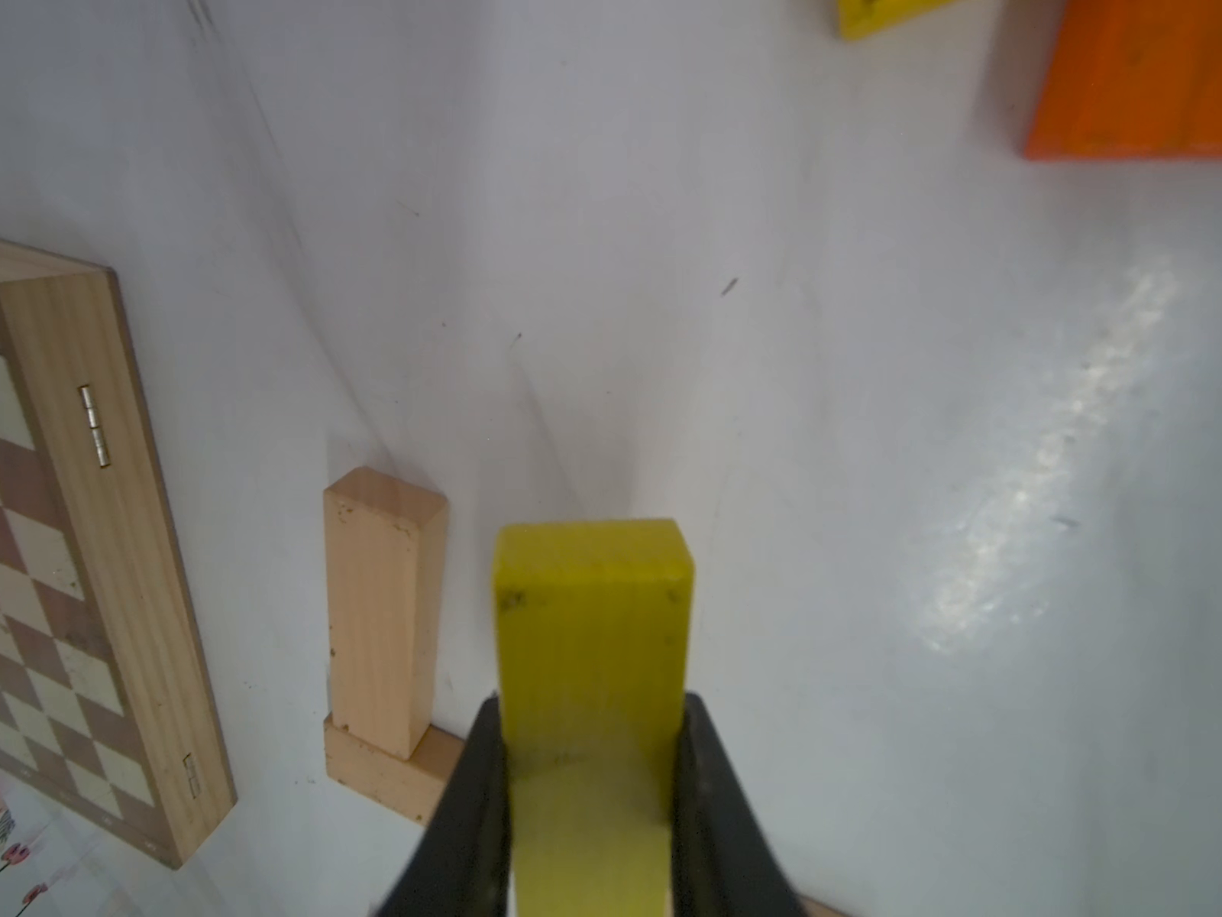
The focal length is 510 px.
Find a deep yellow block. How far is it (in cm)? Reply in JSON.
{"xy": [595, 584], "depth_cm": 7.4}
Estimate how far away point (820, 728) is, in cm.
13.2
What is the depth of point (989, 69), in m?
0.079
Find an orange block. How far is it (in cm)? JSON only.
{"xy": [1175, 78], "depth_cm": 6.5}
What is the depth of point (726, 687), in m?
0.136
